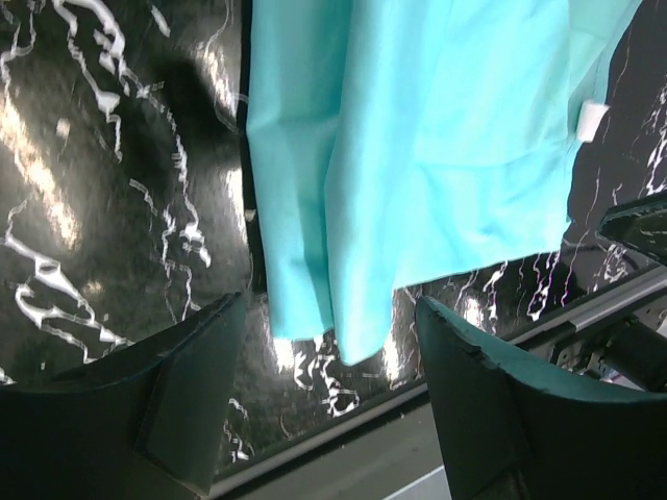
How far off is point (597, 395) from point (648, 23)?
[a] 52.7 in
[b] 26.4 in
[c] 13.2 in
c
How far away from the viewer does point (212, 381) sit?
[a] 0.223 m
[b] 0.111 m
b
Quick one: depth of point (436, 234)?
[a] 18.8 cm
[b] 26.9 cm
b
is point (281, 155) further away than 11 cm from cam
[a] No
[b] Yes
b
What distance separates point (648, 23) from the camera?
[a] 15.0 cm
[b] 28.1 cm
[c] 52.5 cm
b
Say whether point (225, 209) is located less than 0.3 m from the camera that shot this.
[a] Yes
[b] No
a
